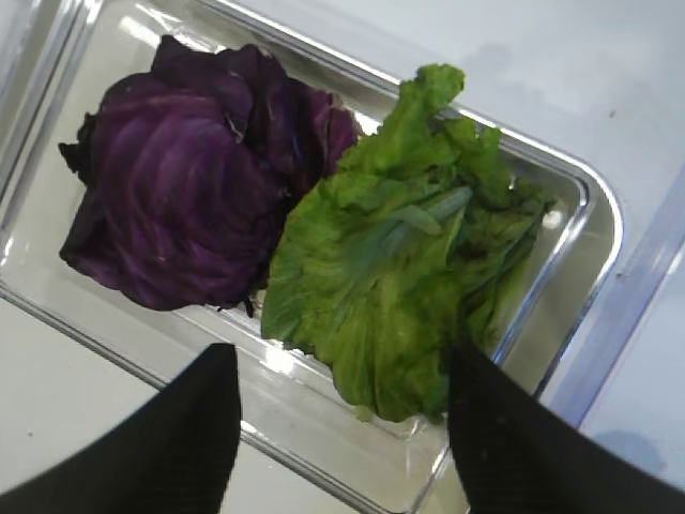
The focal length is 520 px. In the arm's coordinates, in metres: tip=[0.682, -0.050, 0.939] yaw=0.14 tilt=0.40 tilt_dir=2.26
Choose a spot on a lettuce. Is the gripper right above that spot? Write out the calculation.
Lettuce: at (401, 263)
Where the gripper would land: (388, 321)
Offset right in the picture: about 0.005 m
Offset up in the picture: about 0.022 m
Picture right, in the arm's axes = (cos(yaw), sin(yaw)) = (cos(0.14), sin(0.14)) = (0.990, 0.140)
Picture up, in the arm's axes = (-sin(yaw), cos(yaw)) = (-0.140, 0.990)
Move = offset right * picture right + offset up * picture up = 0.005 * (0.990, 0.140) + 0.022 * (-0.140, 0.990) = (0.002, 0.022) m
New position = tip + move = (0.682, -0.050) + (0.002, 0.022) = (0.684, -0.028) m
Length of the move = sqrt(0.002^2 + 0.022^2) = 0.022 m
Lined up (within 0.02 m)? 0.022 >= 0.02, so no
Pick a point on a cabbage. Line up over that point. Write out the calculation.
Cabbage: at (177, 177)
Where the gripper would land: (388, 321)
Offset right in the picture: about -0.077 m
Offset up in the picture: about 0.052 m
Picture right, in the arm's axes = (cos(yaw), sin(yaw)) = (cos(0.14), sin(0.14)) = (0.990, 0.140)
Picture up, in the arm's axes = (-sin(yaw), cos(yaw)) = (-0.140, 0.990)
Move = offset right * picture right + offset up * picture up = -0.077 * (0.990, 0.140) + 0.052 * (-0.140, 0.990) = (-0.084, 0.041) m
New position = tip + move = (0.682, -0.050) + (-0.084, 0.041) = (0.598, -0.009) m
Length of the move = sqrt((-0.084)^2 + 0.041^2) = 0.093 m
Already lined up (within 0.02 m)? 0.093 >= 0.02, so no
